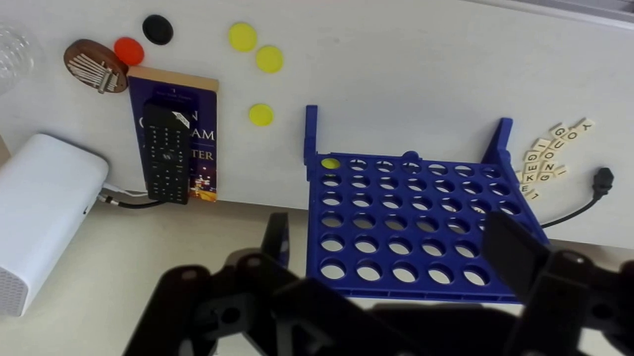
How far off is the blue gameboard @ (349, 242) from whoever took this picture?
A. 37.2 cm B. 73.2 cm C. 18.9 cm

A.

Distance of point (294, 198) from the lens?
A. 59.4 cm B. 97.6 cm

A.

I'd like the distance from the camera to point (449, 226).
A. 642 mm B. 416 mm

B.

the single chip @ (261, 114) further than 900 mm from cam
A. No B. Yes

A.

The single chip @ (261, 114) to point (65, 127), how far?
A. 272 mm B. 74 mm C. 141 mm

A.

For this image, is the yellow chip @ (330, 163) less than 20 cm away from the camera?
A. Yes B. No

B.

